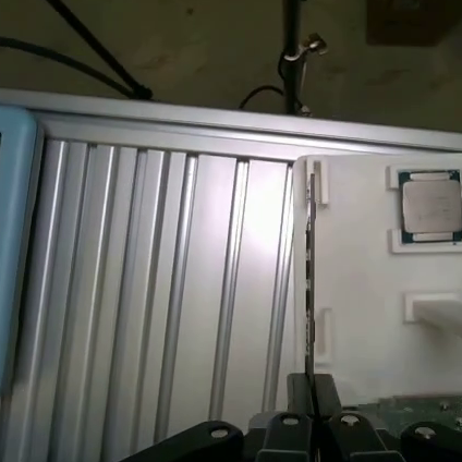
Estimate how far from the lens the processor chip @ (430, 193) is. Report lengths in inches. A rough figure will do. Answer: 12 inches
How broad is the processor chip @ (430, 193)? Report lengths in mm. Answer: 43 millimetres
